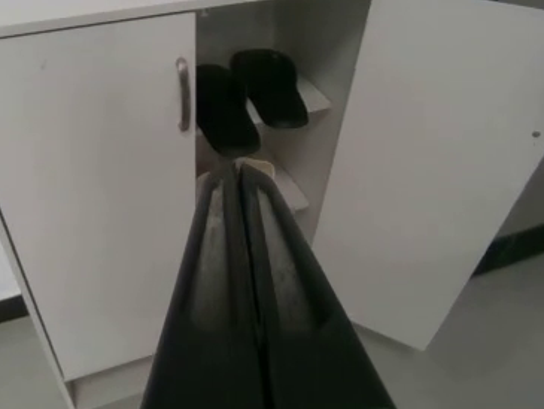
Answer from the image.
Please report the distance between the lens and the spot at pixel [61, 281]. 24.5 in
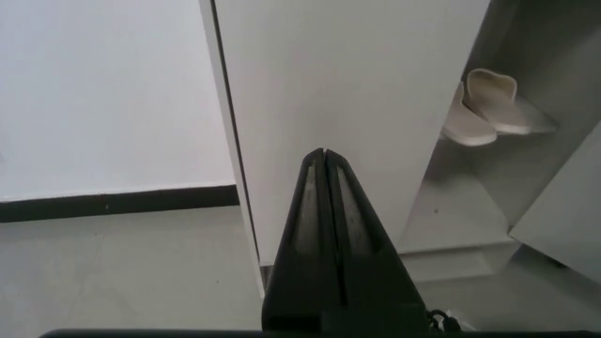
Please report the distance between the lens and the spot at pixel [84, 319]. 23.5 in
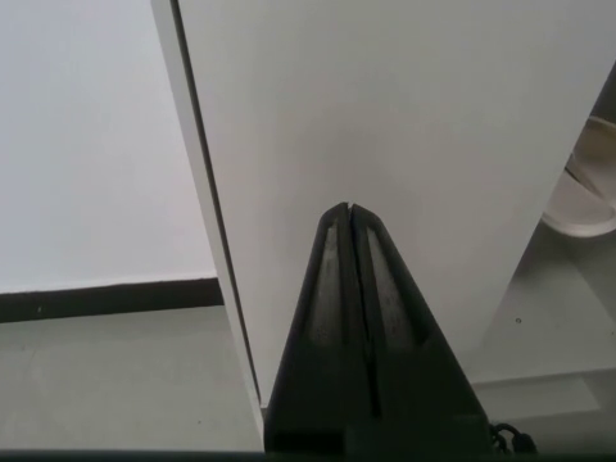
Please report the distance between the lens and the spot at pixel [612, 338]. 21.1 in
